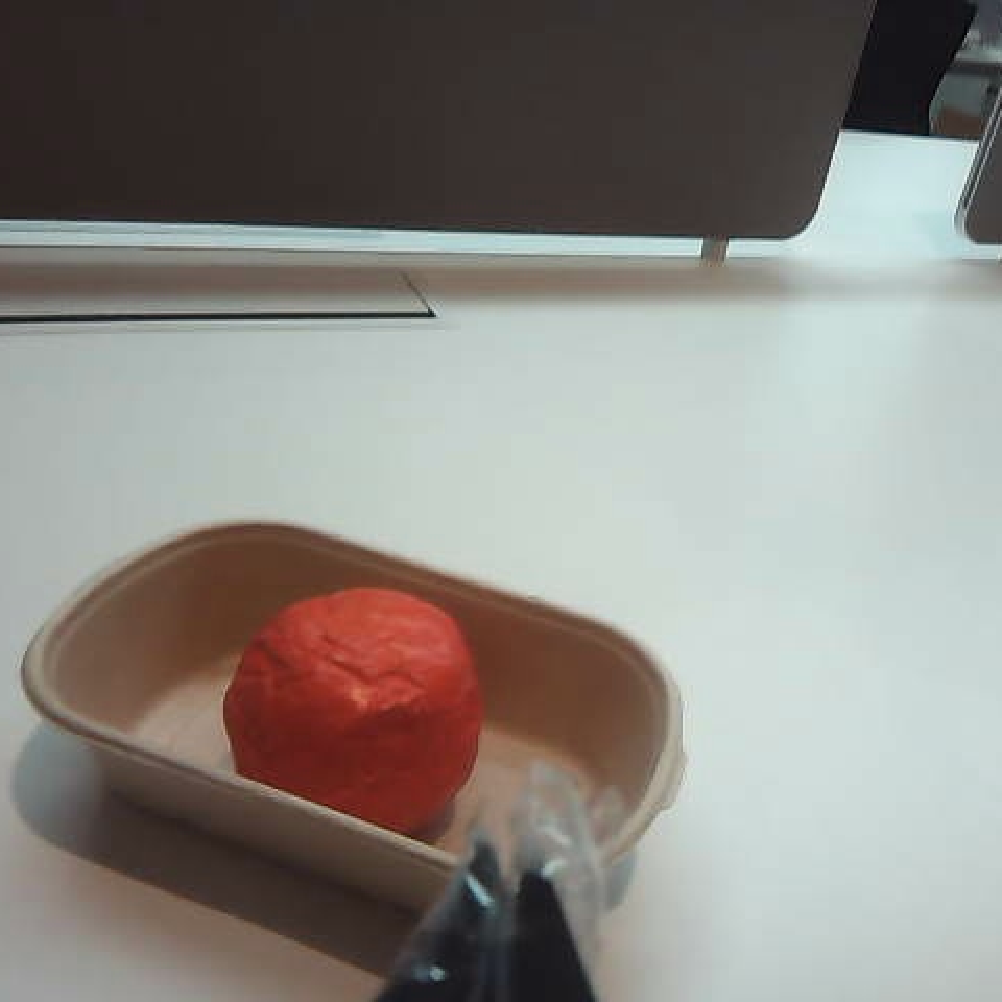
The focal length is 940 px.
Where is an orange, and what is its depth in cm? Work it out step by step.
Position in the image: (353, 706)
Edges: (240, 654), (478, 739)
Size in pixels = √((478 - 240)² + (739 - 654)²) = 253 px
Real size ≈ 7.2 cm
Distance from the camera = focal length × real size / size in pixels = 940 × 7.2 / 253 = 26.8 cm
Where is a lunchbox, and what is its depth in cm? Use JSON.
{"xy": [67, 689], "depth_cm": 27.6}
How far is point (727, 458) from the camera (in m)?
0.543
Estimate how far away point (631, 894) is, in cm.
29.1
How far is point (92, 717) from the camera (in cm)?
28.5
